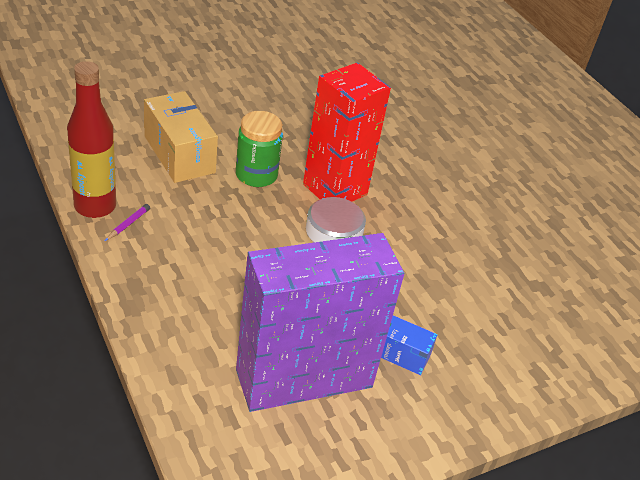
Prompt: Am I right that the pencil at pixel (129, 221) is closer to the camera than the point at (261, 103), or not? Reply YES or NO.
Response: YES.

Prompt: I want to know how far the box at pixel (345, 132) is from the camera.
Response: The box at pixel (345, 132) sits about 1.23 metres away.

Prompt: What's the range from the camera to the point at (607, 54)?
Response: The camera is 3.03 metres from the point at (607, 54).

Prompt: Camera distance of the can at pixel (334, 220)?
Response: It's roughly 1.26 metres from the lens.

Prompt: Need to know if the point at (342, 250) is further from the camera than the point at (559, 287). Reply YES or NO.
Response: NO.

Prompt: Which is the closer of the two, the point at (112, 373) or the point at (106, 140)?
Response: The point at (106, 140), by the look of it.

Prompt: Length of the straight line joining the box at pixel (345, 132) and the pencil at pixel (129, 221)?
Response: About 0.33 metres, straight-line.

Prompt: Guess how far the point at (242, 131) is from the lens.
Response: Somewhere near 1.29 metres.

